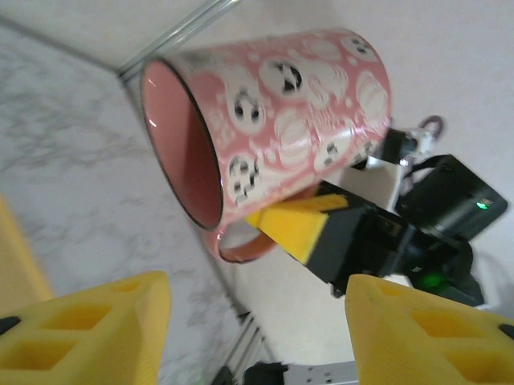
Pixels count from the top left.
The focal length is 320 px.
Which way is the mug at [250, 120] from the fingertips, left or right, and how far? It's 4 mm to the left.
Teleop check: in the wrist view, should I jog up or down to line up with the mug, and how far? Move 35 mm up.
what's the forward distance to the mug from the fingertips along the tool axis About 56 mm, forward only.
